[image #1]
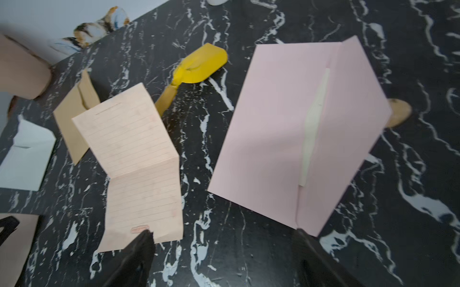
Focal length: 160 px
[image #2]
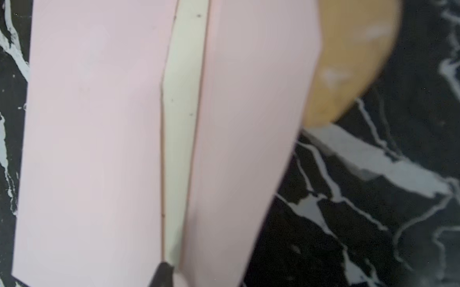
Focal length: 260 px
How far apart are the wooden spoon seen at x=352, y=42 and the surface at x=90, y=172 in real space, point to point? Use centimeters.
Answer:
Close to 11.7 cm.
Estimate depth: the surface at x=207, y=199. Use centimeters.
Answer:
9.9 cm or so.
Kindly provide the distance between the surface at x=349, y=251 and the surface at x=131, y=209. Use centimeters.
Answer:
My estimate is 8.2 cm.
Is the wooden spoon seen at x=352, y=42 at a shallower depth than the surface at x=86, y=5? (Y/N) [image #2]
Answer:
Y
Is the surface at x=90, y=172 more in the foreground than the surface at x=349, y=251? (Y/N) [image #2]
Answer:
N
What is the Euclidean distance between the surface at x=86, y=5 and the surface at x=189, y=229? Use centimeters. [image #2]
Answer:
My estimate is 10.6 cm.
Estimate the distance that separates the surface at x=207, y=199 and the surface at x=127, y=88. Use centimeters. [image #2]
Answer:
My estimate is 5.6 cm.
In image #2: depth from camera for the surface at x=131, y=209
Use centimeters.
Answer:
Around 11.1 cm.
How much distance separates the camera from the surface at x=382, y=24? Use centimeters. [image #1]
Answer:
The depth is 19.7 cm.
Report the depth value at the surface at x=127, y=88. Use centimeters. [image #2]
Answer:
Around 10.8 cm.
